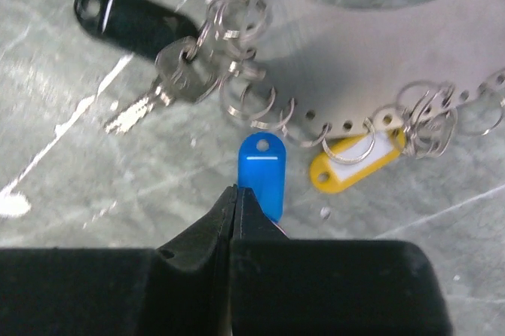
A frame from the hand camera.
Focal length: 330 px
fingers to the blue-tagged key at (263, 151) how far
Roughly is fine.
Straight-line range from the fingertips to the blue-tagged key at (263, 151): 23 mm.
How far are you from the black-tagged key at (123, 19)? Measure from the fingertips. Roughly is fine.
Distance from the fingertips to the black-tagged key at (123, 19): 86 mm.
am I lined up on the yellow tag to within 20 mm
No.
The yellow tag: how far in front of the fingers, along the direction the hand points? Roughly is fine.
The forward offset of the yellow tag from the gripper's fingertips along the gripper's pointing direction is 11 mm.
